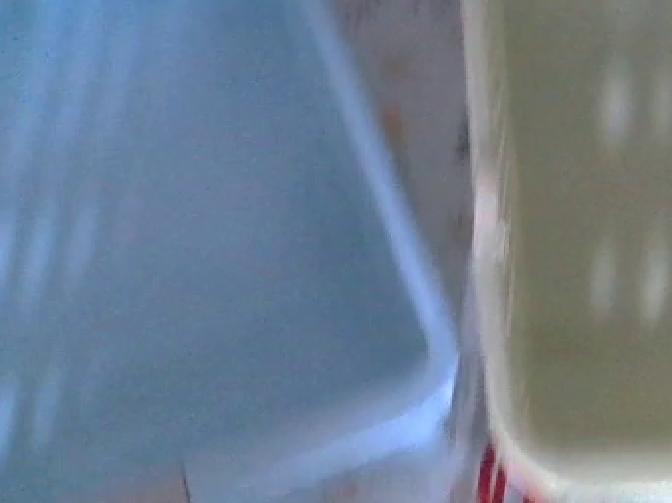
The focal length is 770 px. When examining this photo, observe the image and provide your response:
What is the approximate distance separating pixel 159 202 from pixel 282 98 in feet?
0.207

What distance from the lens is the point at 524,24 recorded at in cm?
30.3

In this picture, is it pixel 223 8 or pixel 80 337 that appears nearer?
pixel 80 337

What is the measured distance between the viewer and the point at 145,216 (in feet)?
0.983

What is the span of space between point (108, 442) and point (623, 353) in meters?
0.171

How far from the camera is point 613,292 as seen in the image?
245mm

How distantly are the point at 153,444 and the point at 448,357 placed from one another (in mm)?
132

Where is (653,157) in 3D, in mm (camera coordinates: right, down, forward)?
(111, -33, 264)

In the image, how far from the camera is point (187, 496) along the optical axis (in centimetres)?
16.4

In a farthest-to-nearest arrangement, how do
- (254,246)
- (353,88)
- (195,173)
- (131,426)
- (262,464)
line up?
(195,173)
(254,246)
(131,426)
(353,88)
(262,464)

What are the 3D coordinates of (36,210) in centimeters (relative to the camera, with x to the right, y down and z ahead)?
(-11.6, -1.5, 31.2)

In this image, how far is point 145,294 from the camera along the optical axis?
284 mm

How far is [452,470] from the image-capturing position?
9.19 inches

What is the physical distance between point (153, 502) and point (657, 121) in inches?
8.32

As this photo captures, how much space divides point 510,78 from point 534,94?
1.2 cm

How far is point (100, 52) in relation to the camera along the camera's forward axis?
34.5cm

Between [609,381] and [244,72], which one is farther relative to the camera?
[244,72]

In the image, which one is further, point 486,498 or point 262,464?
point 486,498

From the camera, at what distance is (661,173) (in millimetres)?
261

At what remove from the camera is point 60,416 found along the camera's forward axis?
0.269m

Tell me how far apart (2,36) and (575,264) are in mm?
272

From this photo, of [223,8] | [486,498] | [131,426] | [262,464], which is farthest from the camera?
[223,8]

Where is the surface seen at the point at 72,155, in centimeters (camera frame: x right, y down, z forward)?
(-10.5, -3.8, 32.2)
